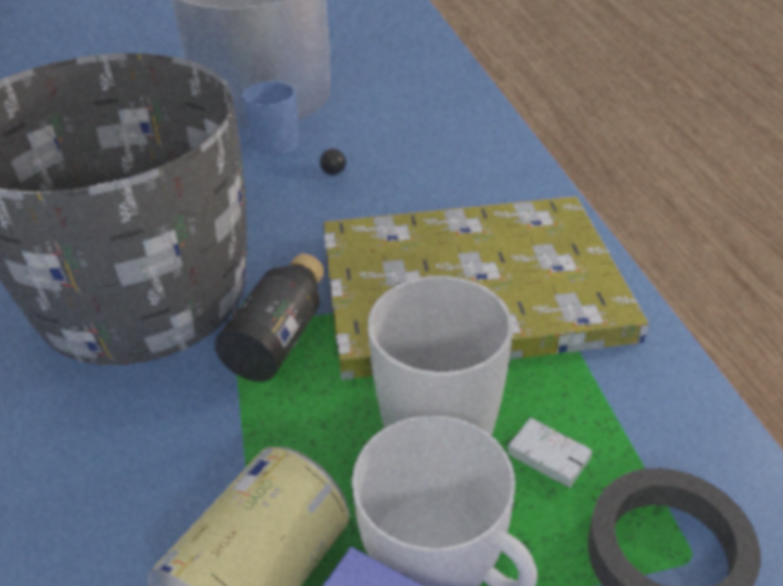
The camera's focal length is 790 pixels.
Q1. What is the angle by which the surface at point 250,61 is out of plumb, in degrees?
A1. 1 deg

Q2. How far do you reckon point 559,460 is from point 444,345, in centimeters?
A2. 12 cm

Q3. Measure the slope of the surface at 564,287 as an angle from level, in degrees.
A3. 0 deg

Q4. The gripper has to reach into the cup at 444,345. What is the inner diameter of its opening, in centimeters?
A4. 9 cm

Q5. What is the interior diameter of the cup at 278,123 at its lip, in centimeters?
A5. 6 cm

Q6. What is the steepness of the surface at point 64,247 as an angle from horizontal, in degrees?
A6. 89 deg

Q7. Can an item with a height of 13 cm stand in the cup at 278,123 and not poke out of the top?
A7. no

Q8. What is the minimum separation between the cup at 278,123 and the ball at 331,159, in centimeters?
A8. 6 cm

